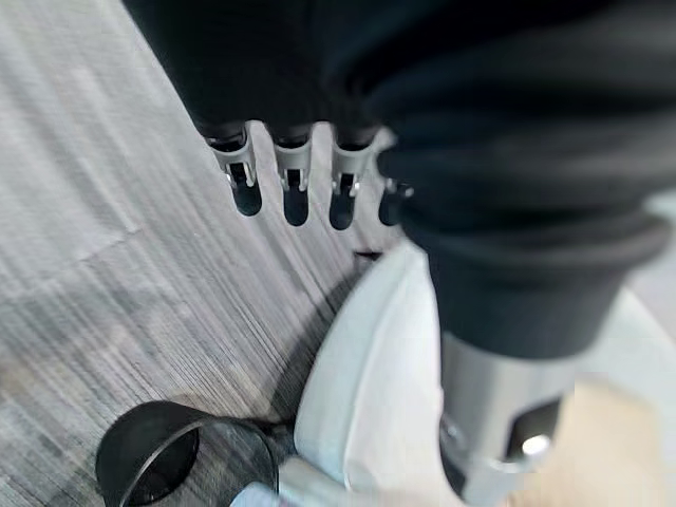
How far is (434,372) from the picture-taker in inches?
20.00

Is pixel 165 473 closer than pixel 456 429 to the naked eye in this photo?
No

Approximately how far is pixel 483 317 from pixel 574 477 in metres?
0.691

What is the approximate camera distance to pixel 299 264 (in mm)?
805

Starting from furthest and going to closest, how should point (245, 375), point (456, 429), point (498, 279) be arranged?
point (245, 375) > point (456, 429) > point (498, 279)

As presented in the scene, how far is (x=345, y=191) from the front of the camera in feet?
0.554

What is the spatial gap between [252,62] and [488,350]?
3.51 inches

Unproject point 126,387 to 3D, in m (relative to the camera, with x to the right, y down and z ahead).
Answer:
(-0.356, 0.186, 0.541)

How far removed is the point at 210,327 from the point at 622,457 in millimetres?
776

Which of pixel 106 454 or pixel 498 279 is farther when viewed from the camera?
pixel 106 454

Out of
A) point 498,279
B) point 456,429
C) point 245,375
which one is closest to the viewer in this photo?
point 498,279

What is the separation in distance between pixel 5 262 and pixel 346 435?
54.7 cm

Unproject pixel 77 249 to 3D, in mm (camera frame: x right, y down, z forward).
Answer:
(-411, -36, 510)

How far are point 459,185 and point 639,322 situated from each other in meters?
0.959

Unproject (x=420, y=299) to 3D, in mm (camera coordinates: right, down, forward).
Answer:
(128, 45, 560)

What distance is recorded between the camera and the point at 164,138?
0.612 m

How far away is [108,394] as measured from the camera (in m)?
0.523

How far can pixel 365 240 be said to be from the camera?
3.248 ft

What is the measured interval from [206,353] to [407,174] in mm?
649

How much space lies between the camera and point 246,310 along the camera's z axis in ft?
2.285

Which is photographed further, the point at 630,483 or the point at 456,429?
the point at 630,483

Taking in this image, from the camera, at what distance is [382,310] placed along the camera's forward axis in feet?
1.924

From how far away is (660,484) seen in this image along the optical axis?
22.00 inches
